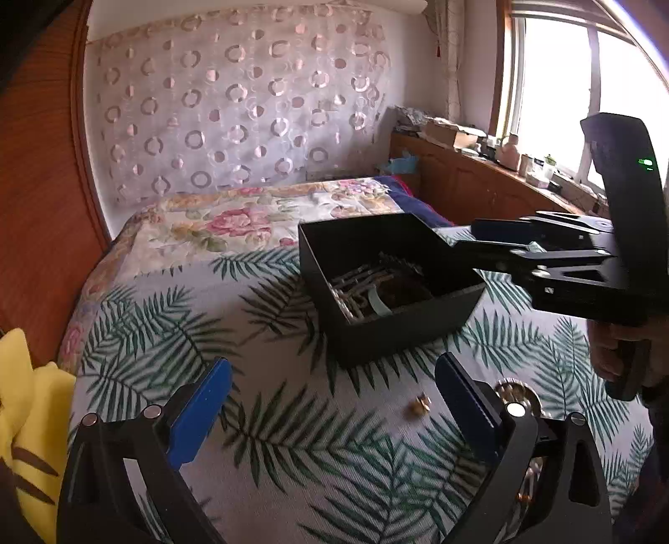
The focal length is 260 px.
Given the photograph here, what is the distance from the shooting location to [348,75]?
4.887ft

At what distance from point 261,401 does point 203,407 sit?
0.092 metres

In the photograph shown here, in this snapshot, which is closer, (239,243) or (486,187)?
(239,243)

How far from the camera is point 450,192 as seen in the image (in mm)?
1535

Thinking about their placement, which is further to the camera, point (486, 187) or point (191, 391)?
point (486, 187)

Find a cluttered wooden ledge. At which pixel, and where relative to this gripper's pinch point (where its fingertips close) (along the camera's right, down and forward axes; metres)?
[481, 175], offset (0.887, -0.689, 1.132)

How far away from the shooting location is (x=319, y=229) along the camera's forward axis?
0.243 meters

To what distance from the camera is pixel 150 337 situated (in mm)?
193

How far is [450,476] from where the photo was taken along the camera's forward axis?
122 millimetres

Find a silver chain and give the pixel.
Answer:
(356, 288)

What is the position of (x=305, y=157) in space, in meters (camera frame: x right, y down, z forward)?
(-0.227, -1.008, 1.856)

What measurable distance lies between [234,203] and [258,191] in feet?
0.514

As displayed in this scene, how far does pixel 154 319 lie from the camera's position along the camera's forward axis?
20.9 centimetres

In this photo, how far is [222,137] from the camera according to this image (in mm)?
1514

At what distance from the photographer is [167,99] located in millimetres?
1150

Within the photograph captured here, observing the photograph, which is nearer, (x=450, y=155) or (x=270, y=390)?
(x=270, y=390)

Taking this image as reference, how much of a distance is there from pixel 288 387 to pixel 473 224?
195 millimetres

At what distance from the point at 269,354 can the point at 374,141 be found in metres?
2.169

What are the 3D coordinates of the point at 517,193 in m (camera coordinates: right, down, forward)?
(0.992, -0.492, 1.070)

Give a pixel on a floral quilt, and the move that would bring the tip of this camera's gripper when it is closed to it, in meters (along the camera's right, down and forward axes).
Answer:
[234, 221], offset (-0.403, -0.290, 0.834)

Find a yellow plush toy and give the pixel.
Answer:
(25, 409)

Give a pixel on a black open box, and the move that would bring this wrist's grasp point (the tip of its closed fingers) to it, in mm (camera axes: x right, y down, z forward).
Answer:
(392, 330), offset (40, -4, 39)
